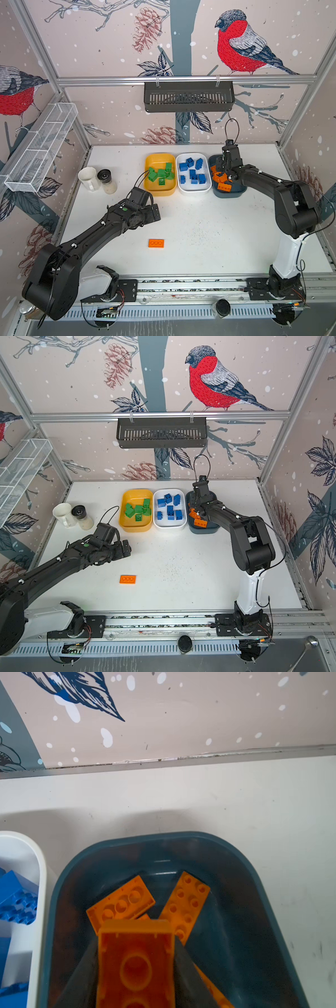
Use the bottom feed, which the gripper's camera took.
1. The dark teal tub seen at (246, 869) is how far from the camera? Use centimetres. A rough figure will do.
17 centimetres.
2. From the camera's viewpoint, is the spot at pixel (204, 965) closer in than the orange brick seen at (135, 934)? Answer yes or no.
No.
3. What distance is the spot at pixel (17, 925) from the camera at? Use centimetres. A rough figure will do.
17 centimetres.
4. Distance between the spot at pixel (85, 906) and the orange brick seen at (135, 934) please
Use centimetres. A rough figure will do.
13 centimetres.
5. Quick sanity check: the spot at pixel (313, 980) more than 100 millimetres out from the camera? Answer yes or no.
Yes.
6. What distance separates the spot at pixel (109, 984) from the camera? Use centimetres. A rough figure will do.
7 centimetres.
